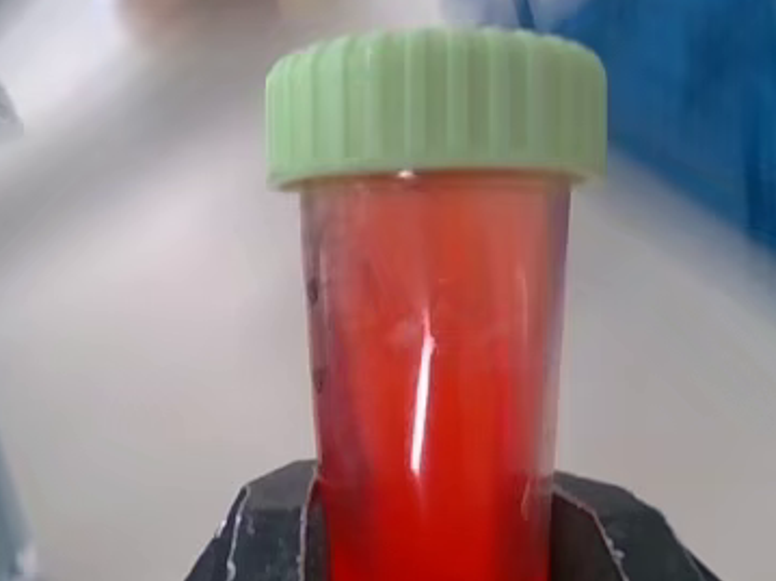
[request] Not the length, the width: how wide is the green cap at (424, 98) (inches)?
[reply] 0.4 inches
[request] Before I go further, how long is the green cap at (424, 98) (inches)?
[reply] 1.2 inches
